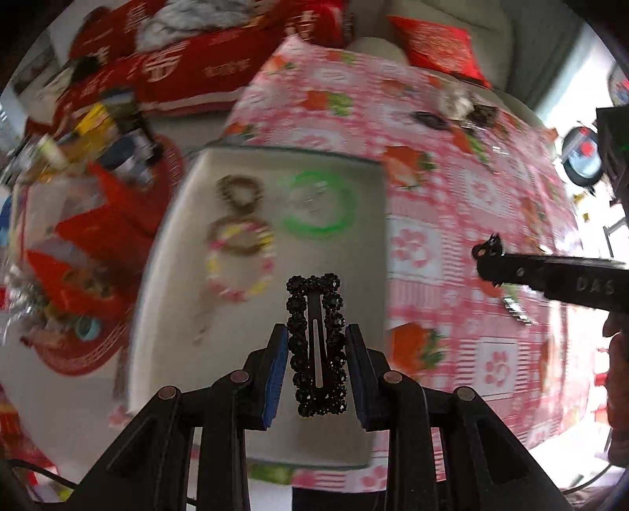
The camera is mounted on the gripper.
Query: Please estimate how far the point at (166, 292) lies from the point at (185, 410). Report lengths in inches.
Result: 7.0
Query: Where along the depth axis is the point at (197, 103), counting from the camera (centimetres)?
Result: 92.1
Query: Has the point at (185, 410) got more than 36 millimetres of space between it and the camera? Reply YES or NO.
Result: YES
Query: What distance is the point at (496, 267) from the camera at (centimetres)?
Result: 13.5
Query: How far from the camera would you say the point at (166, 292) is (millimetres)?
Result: 205
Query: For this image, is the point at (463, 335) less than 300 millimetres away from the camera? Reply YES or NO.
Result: YES
